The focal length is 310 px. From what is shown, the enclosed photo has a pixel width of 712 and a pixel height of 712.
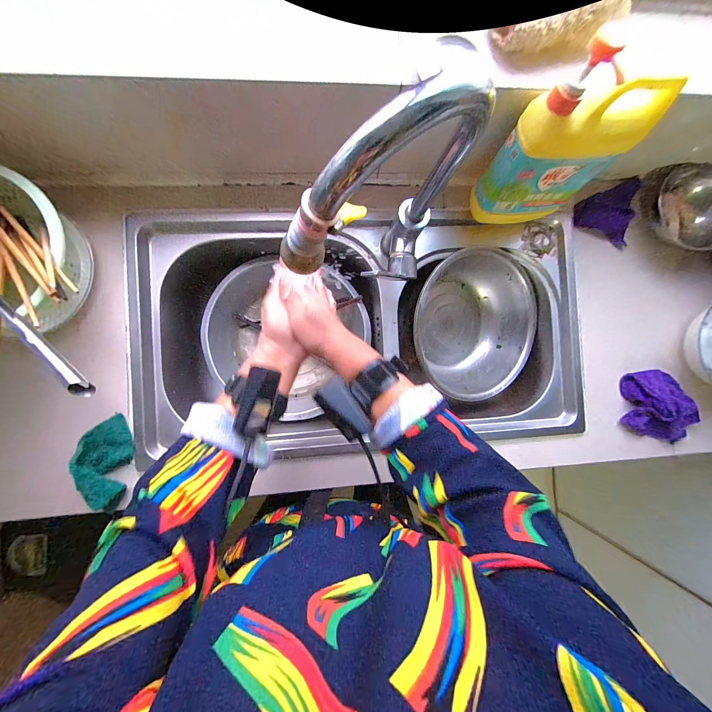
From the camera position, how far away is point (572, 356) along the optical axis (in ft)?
1.769

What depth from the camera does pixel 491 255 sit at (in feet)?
1.831

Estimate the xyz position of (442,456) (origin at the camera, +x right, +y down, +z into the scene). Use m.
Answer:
(0.083, 0.096, 0.292)

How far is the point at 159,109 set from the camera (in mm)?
412

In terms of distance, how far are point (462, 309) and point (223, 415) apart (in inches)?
19.97

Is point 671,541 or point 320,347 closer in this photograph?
point 320,347

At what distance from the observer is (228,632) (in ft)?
0.599

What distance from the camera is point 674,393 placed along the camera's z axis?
515mm

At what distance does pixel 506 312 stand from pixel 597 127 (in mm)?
331

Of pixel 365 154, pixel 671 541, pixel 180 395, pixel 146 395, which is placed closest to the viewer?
pixel 365 154

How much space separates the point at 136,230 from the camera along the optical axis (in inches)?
19.02

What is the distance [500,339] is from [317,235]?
1.718 feet

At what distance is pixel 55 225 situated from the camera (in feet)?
1.289

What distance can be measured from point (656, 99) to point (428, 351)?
1.418ft

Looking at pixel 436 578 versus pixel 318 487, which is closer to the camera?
pixel 436 578

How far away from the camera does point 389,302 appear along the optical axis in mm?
531

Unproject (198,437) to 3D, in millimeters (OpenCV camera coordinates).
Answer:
(-155, 81, 301)

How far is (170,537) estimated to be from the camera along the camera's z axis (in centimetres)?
25.3

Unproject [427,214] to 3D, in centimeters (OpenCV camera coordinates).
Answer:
(9.8, -19.2, 41.6)

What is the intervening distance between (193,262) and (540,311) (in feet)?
2.085

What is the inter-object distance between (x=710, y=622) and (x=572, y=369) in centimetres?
98.9

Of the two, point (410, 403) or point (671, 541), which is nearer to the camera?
point (410, 403)

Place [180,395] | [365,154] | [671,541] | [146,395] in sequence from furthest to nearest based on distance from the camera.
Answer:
[671,541] > [180,395] > [146,395] > [365,154]
